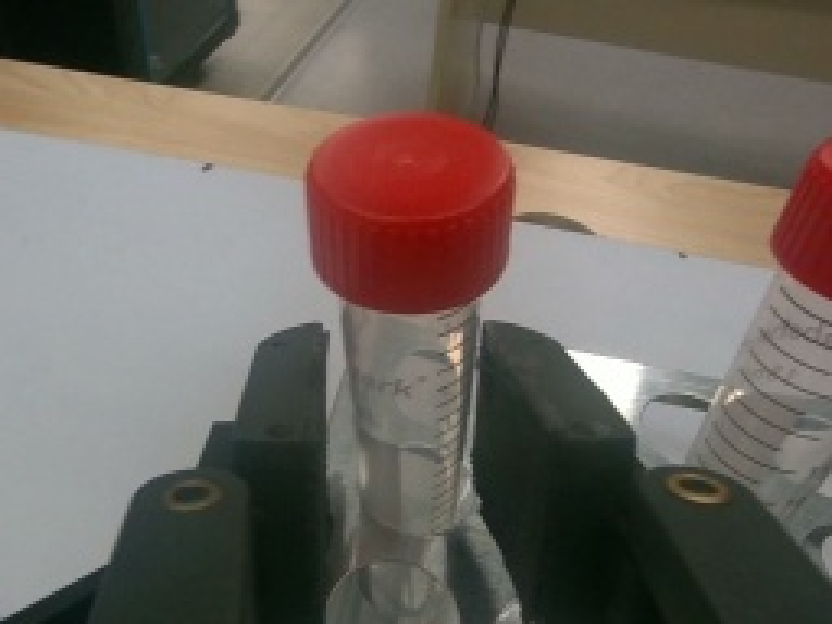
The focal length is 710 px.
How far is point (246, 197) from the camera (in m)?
0.29
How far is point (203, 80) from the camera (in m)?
1.81
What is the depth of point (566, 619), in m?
0.08
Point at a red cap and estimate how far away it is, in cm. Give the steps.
Pixel: (412, 174)
Opposite edges: (411, 115), (411, 312)
Apparent size = 312 - 115 = 197 px
Physical size: about 1.9 cm
Depth = focal length * physical size / apparent size = 710 * 1.9 / 197 = 6.8 cm
